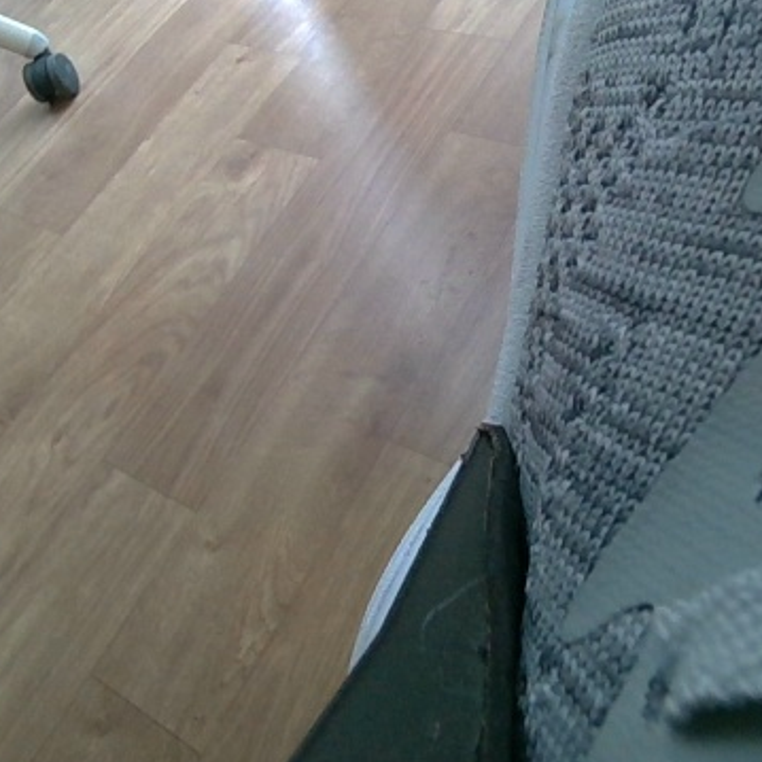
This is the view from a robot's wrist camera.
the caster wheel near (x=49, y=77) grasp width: 5.8 centimetres
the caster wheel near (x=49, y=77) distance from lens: 97.6 centimetres
